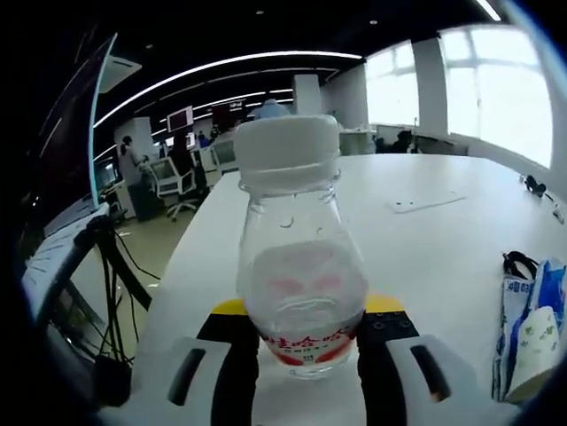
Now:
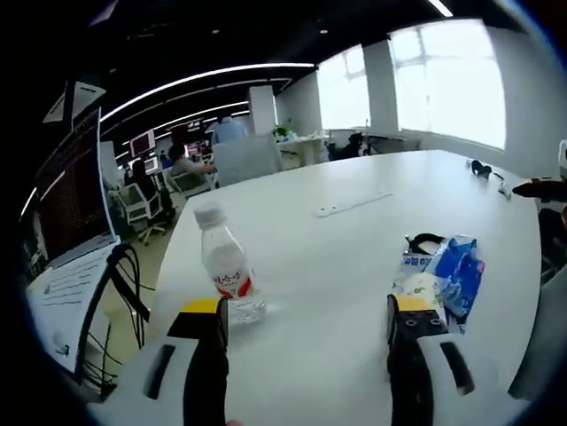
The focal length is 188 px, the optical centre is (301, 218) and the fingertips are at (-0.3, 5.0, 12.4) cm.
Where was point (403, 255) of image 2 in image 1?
[505, 277]
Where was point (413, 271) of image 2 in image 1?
[517, 298]
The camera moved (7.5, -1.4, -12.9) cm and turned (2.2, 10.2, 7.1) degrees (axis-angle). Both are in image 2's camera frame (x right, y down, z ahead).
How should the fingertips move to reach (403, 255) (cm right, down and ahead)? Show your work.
Match in image 1: (505, 277)
Lens distortion: too large to triangulate
Depth by eye ≈ 30.3 cm
Right of the camera ≈ 18.6 cm
Down from the camera ≈ 6.7 cm
Offset = (right, down, depth) - fingertips = (18.6, 6.7, 30.3) - (-0.3, 5.0, 12.4) = (18.9, 1.7, 17.9) cm
Between the fingers? no
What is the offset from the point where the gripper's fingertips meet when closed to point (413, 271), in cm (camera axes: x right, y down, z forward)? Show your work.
Match in image 1: (517, 298)
Lens distortion: too large to triangulate
Depth by eye ≈ 26.9 cm
Right of the camera ≈ 18.9 cm
Down from the camera ≈ 8.9 cm
Offset = (right, down, depth) - fingertips = (18.9, 8.9, 26.9) - (-0.3, 5.0, 12.4) = (19.2, 3.9, 14.5) cm
Between the fingers? no
